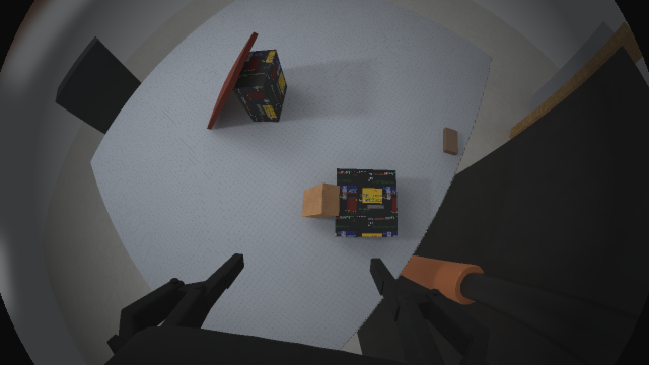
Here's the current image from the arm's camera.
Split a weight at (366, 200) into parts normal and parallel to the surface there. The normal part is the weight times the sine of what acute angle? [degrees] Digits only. 90
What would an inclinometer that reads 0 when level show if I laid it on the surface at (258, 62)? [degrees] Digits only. 0
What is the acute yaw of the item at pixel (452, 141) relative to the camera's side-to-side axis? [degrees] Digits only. 77
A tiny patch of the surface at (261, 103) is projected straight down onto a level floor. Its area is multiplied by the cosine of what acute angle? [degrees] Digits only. 90
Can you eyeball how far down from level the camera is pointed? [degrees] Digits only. 75
